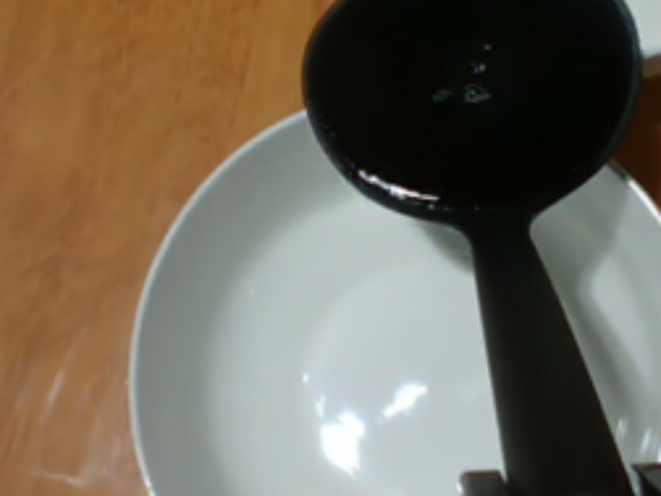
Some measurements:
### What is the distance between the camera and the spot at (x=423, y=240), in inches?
17.5 in

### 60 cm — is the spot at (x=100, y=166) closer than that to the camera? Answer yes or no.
Yes

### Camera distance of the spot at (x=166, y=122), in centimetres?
48.1 cm

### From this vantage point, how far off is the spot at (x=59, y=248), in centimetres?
47.6 cm

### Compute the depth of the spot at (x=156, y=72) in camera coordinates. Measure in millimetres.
486 mm

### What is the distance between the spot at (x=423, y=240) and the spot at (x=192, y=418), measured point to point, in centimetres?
10.9 cm

